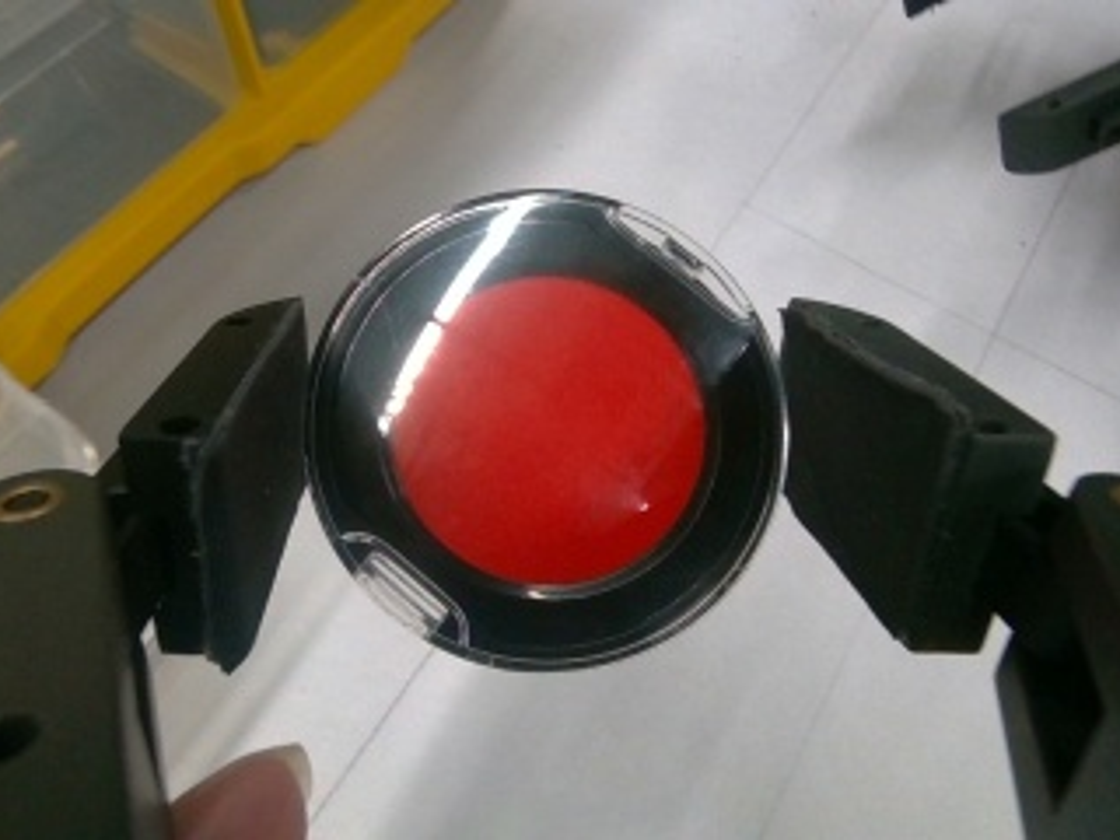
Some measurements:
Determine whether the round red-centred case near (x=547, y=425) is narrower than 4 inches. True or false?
true
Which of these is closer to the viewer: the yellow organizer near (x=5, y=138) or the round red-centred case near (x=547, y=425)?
the round red-centred case
